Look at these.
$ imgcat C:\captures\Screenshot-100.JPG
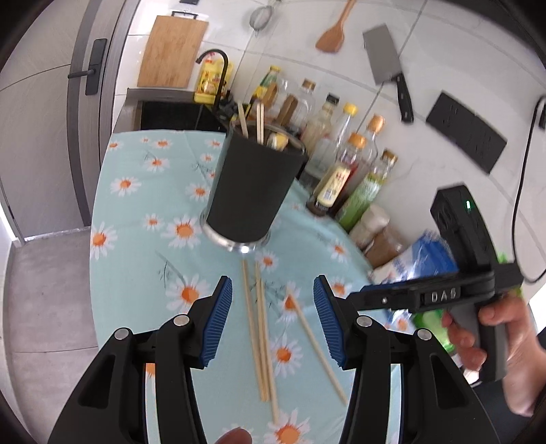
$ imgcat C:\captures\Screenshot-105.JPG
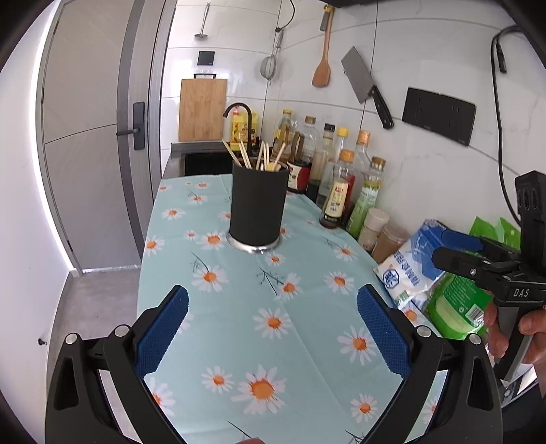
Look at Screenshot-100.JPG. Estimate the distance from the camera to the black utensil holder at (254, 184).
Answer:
about 246 mm
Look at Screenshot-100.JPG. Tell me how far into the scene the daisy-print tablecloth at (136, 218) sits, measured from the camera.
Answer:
about 275 mm
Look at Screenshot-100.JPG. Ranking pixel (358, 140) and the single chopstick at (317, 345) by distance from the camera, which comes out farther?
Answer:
pixel (358, 140)
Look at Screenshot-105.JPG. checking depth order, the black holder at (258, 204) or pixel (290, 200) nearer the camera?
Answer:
the black holder at (258, 204)
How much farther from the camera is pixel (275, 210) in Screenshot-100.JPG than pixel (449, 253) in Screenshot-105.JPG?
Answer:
176 mm
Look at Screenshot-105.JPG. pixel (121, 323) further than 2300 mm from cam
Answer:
no
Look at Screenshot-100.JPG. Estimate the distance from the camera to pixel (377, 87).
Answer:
about 378 mm
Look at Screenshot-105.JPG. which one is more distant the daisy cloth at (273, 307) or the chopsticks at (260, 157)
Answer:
the chopsticks
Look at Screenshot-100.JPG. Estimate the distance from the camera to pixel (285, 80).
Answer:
about 521 mm
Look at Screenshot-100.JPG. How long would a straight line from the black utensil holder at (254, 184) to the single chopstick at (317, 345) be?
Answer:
about 221 mm
